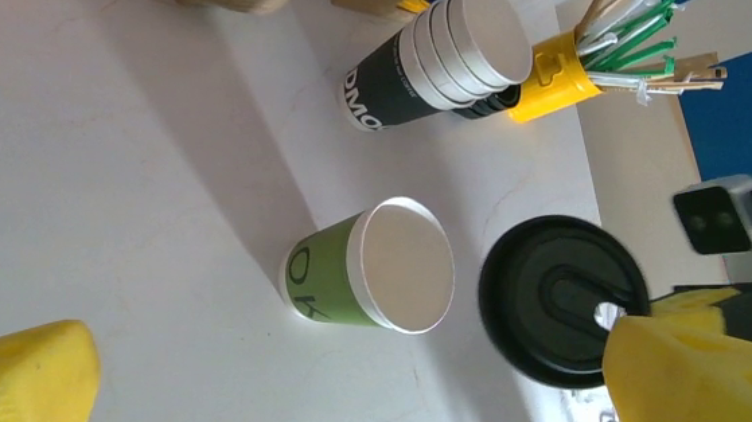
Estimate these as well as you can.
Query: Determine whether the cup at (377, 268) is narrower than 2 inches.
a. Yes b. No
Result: b.
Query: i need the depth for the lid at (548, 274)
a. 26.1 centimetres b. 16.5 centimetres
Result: a.
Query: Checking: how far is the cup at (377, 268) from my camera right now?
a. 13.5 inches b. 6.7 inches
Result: a.
